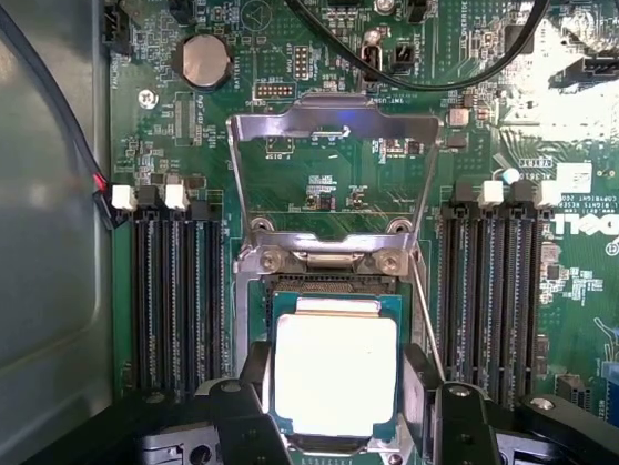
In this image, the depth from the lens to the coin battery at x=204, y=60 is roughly 17.0 centimeters.
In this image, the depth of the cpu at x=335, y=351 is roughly 13.9 centimeters.
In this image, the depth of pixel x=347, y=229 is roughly 17.5 centimeters.
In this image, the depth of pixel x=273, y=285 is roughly 17.3 centimeters.
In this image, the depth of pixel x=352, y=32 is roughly 17.2 centimeters.
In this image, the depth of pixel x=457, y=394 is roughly 10.5 centimeters.
